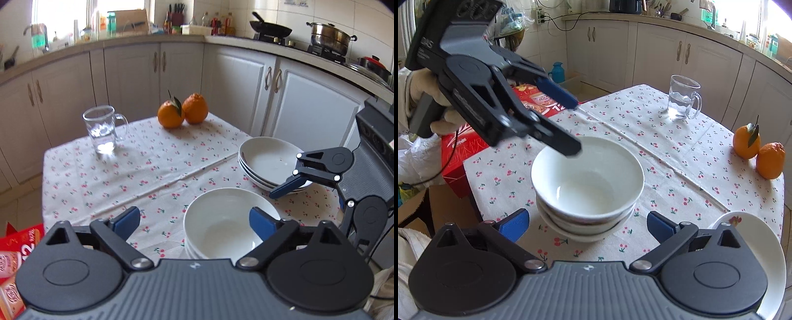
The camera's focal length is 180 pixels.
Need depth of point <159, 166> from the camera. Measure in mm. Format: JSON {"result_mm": 388}
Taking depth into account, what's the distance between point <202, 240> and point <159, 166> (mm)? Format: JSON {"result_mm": 215}
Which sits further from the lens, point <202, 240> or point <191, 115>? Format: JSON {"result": "point <191, 115>"}
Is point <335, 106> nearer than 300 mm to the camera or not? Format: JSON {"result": false}
